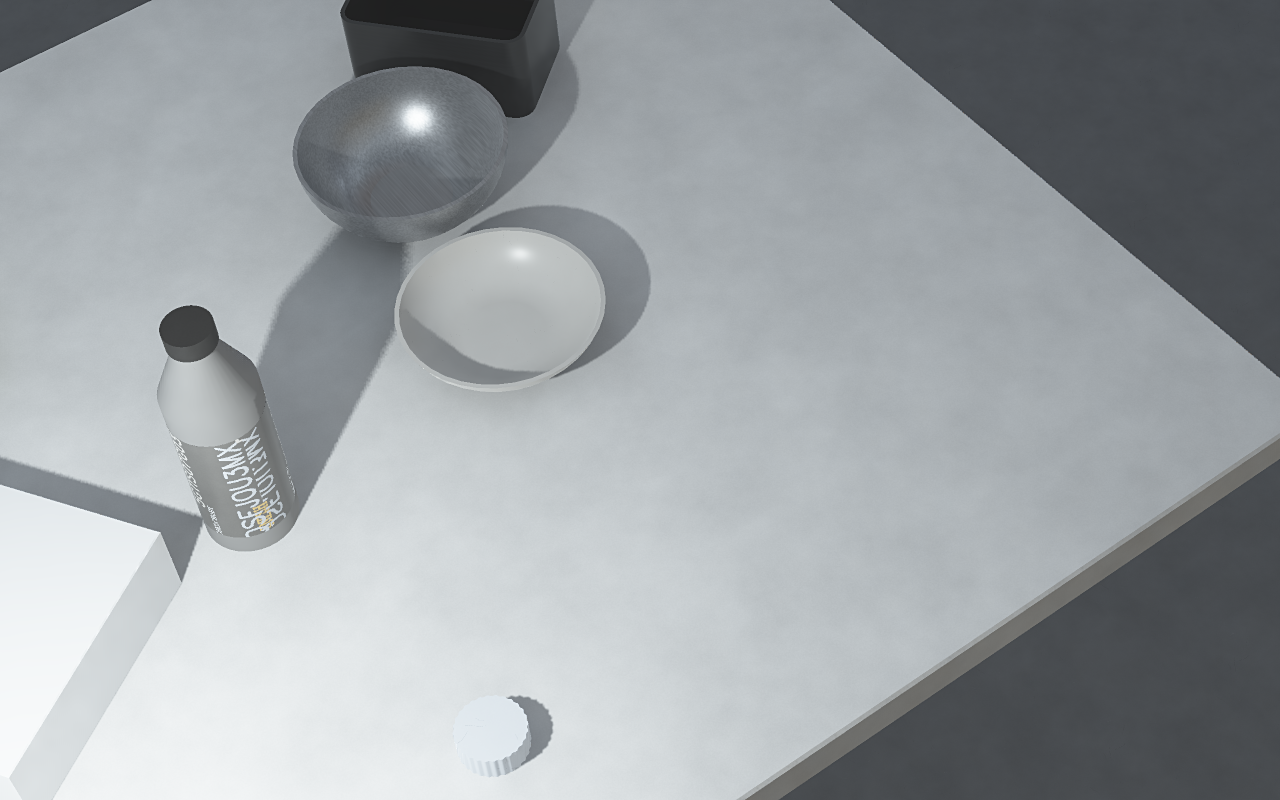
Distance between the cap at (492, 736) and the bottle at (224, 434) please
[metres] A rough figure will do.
0.2
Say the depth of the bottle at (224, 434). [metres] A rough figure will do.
1.2
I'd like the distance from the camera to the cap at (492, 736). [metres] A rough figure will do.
1.2
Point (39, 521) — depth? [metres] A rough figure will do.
1.2
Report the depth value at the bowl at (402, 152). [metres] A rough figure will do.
1.5
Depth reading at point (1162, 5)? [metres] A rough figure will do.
2.5
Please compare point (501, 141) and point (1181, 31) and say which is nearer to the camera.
point (501, 141)
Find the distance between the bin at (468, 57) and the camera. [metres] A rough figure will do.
1.5
